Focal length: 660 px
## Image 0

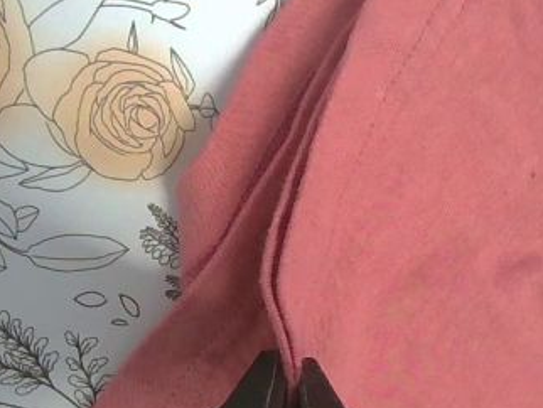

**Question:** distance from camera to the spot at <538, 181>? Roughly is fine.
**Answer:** 177 millimetres

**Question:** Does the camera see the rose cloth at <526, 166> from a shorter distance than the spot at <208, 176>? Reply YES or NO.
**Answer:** NO

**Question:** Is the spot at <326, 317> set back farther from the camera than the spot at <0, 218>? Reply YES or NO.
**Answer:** YES

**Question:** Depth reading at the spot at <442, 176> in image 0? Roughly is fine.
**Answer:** 168 millimetres

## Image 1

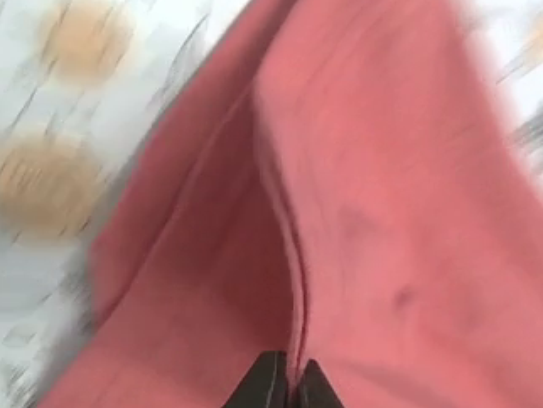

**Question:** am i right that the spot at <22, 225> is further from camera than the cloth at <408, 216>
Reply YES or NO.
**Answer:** NO

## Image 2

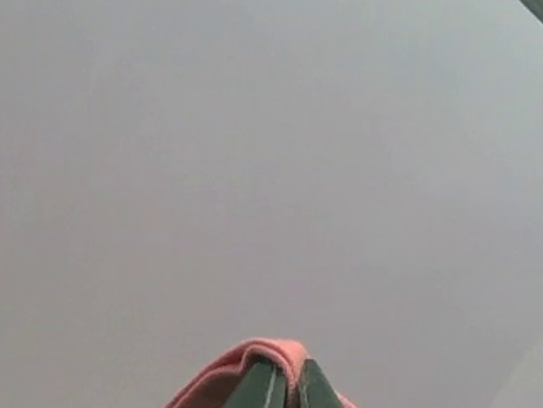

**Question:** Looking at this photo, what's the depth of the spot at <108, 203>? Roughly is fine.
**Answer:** 796 millimetres

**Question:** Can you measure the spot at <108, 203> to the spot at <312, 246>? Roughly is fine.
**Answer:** 276 millimetres

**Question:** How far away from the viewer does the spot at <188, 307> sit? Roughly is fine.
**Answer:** 872 millimetres

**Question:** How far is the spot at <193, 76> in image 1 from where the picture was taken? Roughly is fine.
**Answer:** 191 millimetres

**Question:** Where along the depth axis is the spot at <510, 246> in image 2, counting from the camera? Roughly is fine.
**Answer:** 1006 millimetres

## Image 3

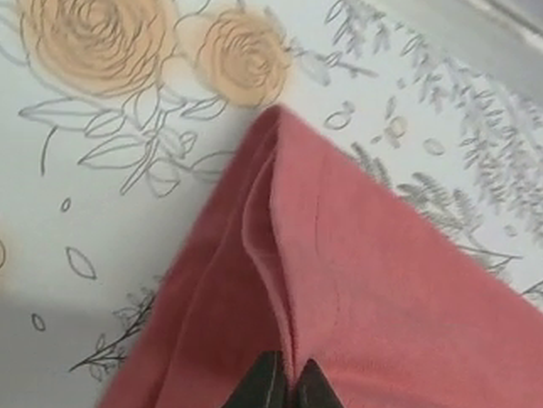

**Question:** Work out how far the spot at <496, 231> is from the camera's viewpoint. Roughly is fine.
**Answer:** 239 millimetres

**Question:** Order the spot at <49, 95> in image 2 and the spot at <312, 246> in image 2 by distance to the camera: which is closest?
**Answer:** the spot at <49, 95> in image 2

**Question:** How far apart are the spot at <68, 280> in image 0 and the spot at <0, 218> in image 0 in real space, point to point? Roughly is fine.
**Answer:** 19 millimetres

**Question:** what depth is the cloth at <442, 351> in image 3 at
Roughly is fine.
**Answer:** 204 millimetres

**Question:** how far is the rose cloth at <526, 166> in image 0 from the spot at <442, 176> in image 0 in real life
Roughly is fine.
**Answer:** 26 millimetres

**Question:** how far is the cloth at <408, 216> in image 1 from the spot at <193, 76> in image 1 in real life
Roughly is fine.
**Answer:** 91 millimetres

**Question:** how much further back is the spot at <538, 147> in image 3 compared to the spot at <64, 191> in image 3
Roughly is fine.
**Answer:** 84 millimetres

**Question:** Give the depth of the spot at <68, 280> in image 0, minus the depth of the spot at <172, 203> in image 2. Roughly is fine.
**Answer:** -678 millimetres

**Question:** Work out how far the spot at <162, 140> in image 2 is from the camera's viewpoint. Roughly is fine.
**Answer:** 794 millimetres

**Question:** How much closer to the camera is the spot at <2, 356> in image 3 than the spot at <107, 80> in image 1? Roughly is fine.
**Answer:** 24 millimetres

